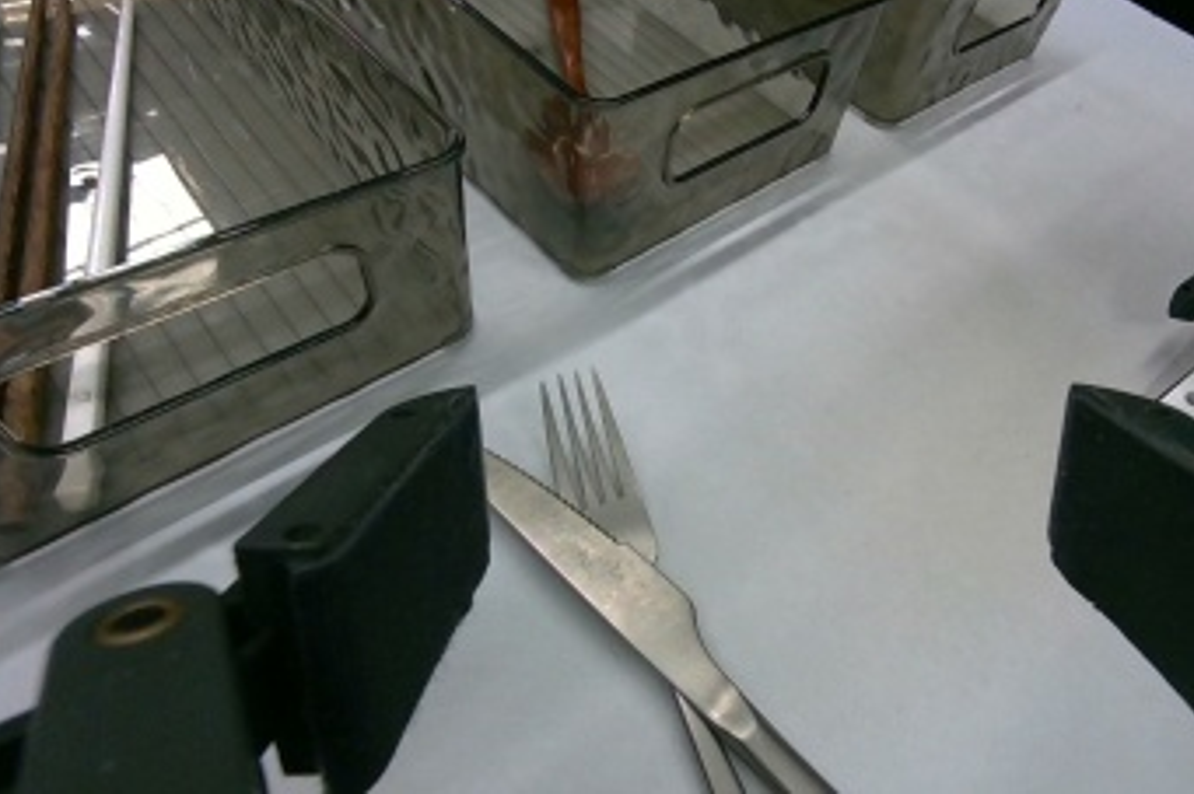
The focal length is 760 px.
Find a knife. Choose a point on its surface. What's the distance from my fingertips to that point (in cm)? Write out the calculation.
Where the fingertips would meet: pixel (775, 425), depth ≈ 11.4 cm
Knife: pixel (614, 578), depth ≈ 21.0 cm
Forward = object depth - fingertip depth = 21.0 - 11.4 = 9.6 cm
Right of the fingertips ≈ -3.6 cm
Down from the fingertips ≈ 4.9 cm
Straight-line distance = sqrt(forward^2 + right^2 + down^2) = sqrt(9.6^2 + (-3.6)^2 + 4.9^2) = 11.4 cm
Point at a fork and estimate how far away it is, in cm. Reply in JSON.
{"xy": [593, 480], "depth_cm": 23.2}
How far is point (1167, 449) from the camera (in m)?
0.077
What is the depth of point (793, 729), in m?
0.200
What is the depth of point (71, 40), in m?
0.305
